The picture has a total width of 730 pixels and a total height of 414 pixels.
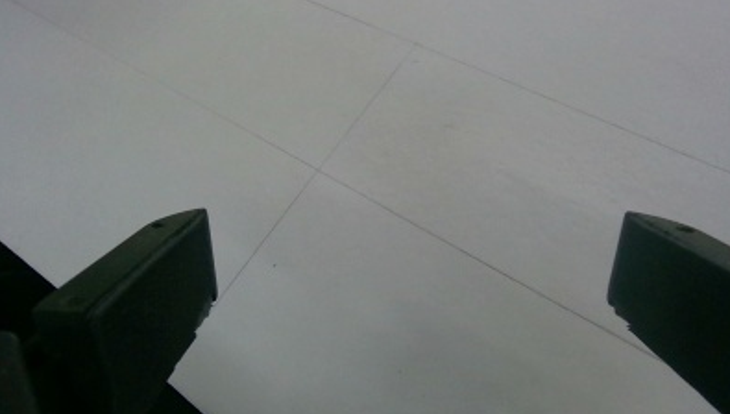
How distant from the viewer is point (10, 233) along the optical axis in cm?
19.8

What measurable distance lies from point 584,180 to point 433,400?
0.12 meters

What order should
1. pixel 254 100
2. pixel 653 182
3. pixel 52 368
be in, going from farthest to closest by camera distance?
pixel 254 100 → pixel 653 182 → pixel 52 368

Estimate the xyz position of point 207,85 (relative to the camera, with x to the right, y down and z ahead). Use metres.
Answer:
(-0.087, -0.067, 0.224)

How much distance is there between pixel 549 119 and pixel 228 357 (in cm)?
18.3

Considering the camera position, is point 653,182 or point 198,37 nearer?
point 653,182

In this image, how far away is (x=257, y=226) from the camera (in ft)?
0.61

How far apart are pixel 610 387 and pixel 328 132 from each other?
16.3cm

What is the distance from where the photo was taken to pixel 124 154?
21.0 cm

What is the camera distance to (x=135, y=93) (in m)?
0.23

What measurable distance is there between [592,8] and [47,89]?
1.035ft

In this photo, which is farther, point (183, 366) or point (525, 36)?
point (525, 36)

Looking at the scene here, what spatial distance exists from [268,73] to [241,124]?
3.6 cm

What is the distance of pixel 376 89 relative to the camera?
0.21 m

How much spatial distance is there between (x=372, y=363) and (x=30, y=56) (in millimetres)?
271

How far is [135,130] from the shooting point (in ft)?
0.71

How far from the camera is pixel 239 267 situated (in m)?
0.18

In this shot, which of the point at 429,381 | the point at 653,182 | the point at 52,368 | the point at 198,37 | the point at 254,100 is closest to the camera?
the point at 52,368

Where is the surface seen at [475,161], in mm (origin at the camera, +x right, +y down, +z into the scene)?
(53, -22, 190)

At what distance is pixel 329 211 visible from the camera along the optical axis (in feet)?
0.61

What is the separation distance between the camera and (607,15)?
0.22 meters

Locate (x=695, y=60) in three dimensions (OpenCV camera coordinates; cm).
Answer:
(17.0, -7.6, 20.1)
